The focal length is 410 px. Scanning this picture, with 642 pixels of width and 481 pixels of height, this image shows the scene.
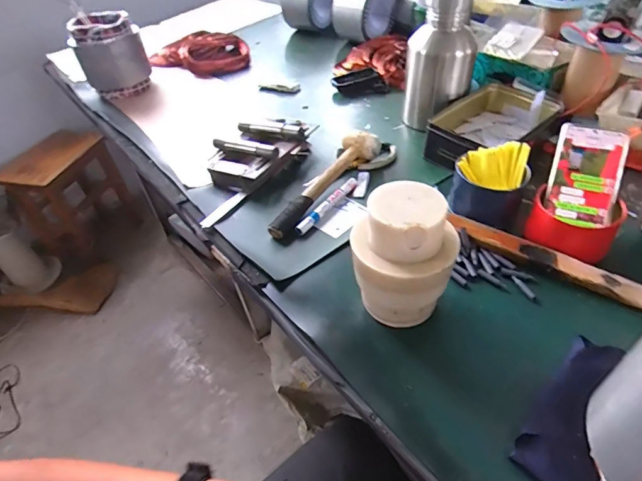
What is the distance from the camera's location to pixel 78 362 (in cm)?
138.9

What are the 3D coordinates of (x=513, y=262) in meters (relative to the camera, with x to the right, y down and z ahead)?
(0.252, 0.029, 0.537)

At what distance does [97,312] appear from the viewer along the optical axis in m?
1.54

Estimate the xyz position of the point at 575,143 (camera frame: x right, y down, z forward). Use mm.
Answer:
(347, -133, 561)

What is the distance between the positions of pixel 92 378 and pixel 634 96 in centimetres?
161.9

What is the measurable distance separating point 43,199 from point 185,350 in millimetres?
834

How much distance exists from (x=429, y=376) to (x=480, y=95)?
574 mm

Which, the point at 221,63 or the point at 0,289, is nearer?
the point at 221,63

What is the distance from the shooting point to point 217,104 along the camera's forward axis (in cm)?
113.4

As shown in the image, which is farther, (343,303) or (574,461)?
(343,303)

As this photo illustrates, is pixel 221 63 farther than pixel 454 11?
Yes

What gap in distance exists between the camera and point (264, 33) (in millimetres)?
1316

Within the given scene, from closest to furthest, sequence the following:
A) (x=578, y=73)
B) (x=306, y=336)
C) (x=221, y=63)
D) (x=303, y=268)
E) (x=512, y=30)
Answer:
(x=306, y=336) < (x=303, y=268) < (x=578, y=73) < (x=512, y=30) < (x=221, y=63)

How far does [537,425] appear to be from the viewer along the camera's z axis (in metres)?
0.39

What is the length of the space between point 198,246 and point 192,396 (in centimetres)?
61.9

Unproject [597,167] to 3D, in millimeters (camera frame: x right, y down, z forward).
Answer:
(367, -97, 547)

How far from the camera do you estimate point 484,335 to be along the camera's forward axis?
492 mm

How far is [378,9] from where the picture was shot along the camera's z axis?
1.12 m

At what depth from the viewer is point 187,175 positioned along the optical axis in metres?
1.20

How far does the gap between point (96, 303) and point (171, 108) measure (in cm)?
90.9

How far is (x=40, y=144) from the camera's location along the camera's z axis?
5.255 ft

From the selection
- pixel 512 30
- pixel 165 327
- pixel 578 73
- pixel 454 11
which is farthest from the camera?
pixel 165 327

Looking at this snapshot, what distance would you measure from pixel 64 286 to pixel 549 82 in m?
1.69
